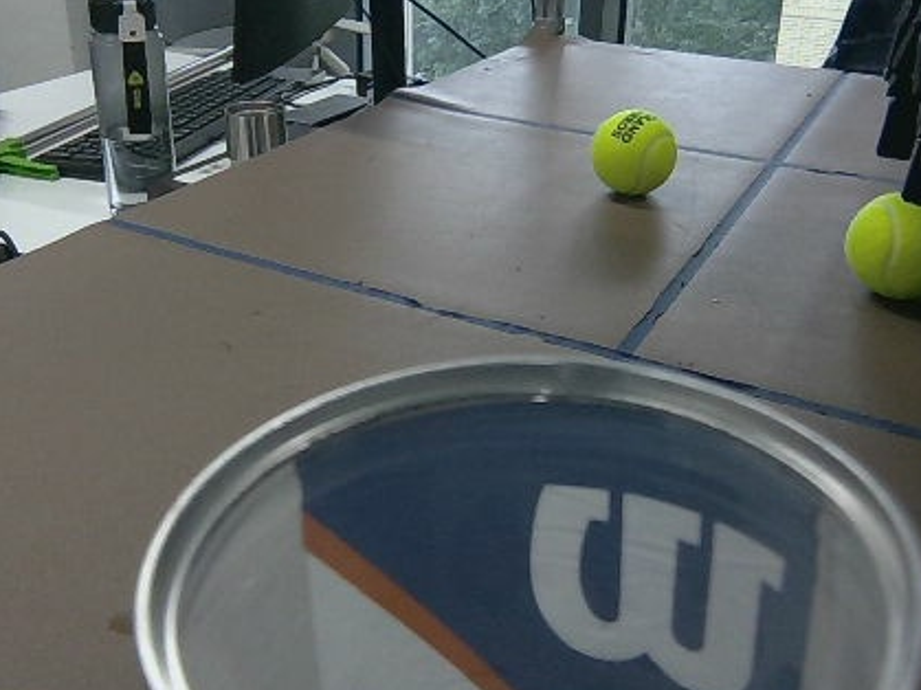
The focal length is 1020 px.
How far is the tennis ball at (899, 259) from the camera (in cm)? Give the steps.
Actual span ≈ 5.7 cm
Edges: (888, 295), (916, 205)
Apparent span = √((916 - 888)² + (295 - 205)²) = 94 px
Depth = focal length × actual span / apparent span = 1020 × 5.7 / 94 = 61.9 cm
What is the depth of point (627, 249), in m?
0.719
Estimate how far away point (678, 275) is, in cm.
67.8
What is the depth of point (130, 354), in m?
0.569
